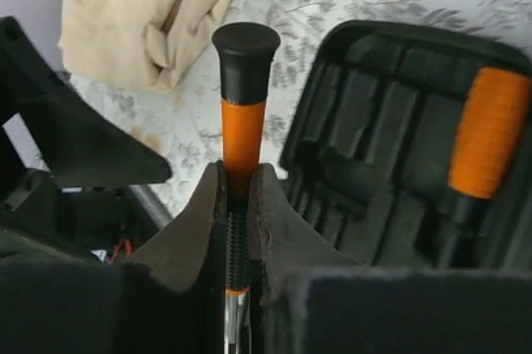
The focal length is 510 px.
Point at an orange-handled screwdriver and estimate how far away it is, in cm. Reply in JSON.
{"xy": [497, 104], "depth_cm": 23.7}
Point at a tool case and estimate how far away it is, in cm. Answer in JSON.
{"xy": [367, 150], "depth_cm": 30.3}
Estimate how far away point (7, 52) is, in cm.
25.7
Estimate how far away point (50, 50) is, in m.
0.739
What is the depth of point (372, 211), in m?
0.292
